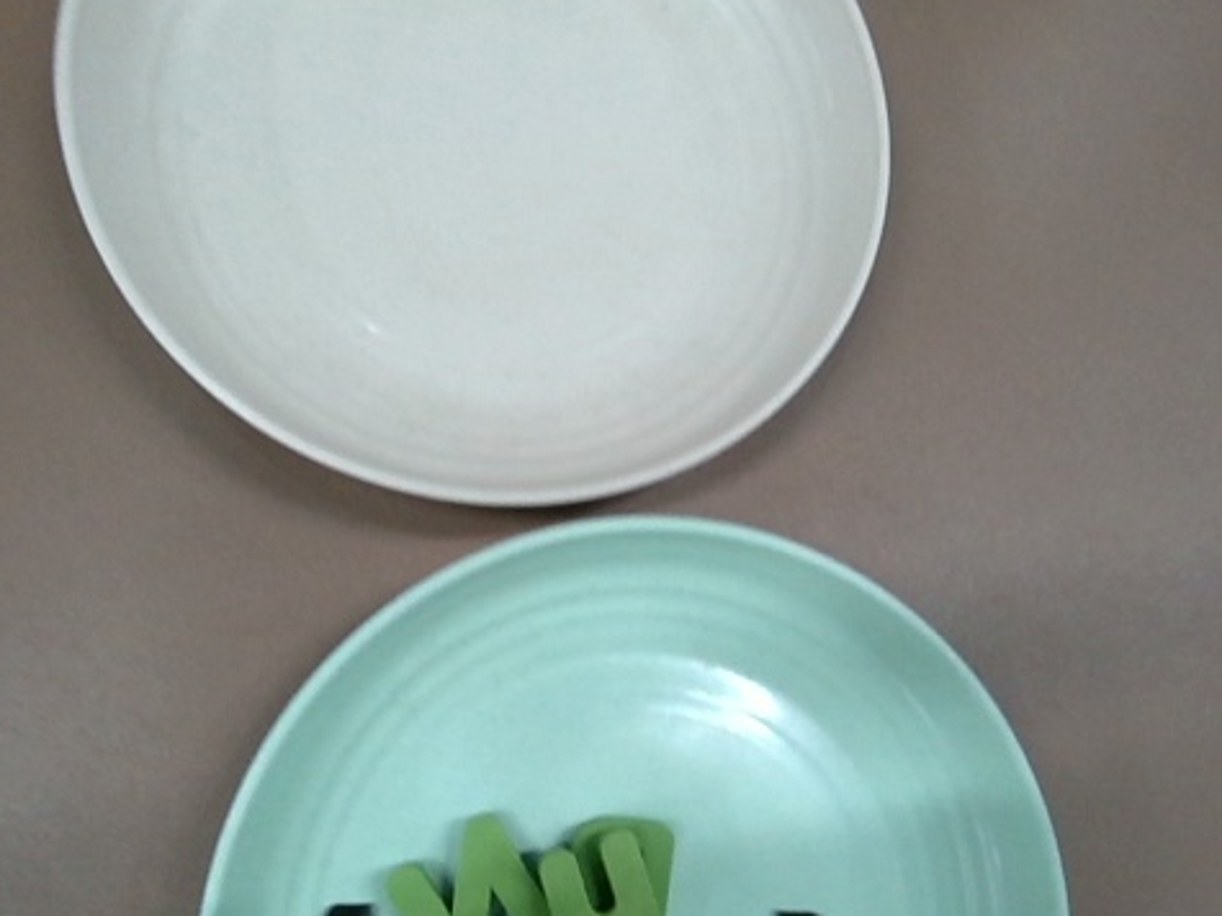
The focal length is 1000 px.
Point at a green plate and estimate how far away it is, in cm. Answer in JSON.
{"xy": [706, 677], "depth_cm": 25.0}
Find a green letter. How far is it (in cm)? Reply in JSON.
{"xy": [492, 870], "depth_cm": 23.1}
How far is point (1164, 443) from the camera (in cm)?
29.0
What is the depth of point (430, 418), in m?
0.24
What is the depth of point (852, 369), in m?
0.27
